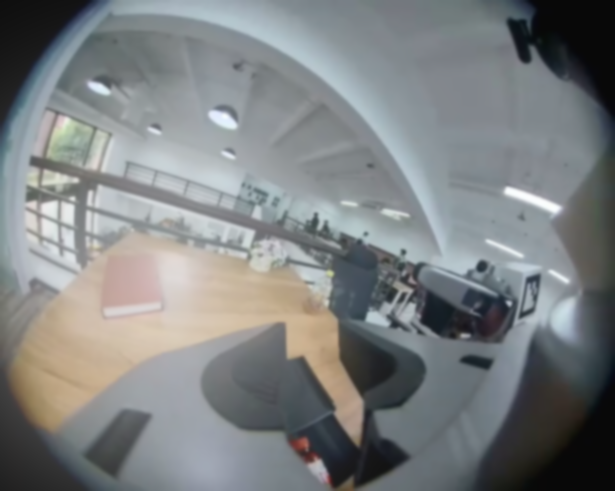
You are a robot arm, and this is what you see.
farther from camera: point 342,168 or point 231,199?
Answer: In this photo, of point 342,168 and point 231,199, the more distant one is point 231,199.
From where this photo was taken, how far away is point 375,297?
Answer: The camera depth at point 375,297 is 9 feet.
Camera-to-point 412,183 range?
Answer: The distance between the lens and point 412,183 is 5 feet.
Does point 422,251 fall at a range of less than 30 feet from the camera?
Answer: Yes.
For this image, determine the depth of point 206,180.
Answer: Point 206,180 has a depth from the camera of 16 feet.
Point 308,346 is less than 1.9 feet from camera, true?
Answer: Yes.
